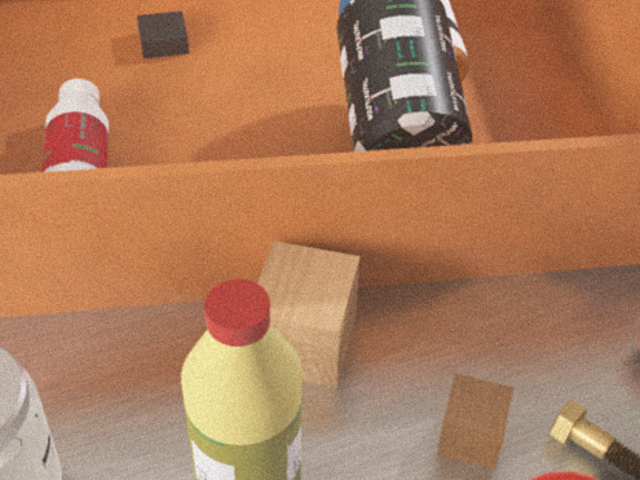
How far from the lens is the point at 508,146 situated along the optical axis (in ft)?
2.137

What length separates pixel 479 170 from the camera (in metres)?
0.656

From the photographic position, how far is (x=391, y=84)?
720 mm

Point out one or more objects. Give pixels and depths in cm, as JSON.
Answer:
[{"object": "bolt", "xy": [601, 444], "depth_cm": 62.3}, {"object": "cube", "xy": [475, 421], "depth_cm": 61.3}]

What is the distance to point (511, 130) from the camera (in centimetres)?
83.9

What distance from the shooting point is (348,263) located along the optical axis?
2.184 ft

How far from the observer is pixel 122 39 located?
35.77 inches

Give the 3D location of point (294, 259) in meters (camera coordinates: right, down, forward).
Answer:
(-0.016, 0.012, 0.667)

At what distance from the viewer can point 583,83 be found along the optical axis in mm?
881

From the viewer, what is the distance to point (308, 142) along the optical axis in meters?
0.824
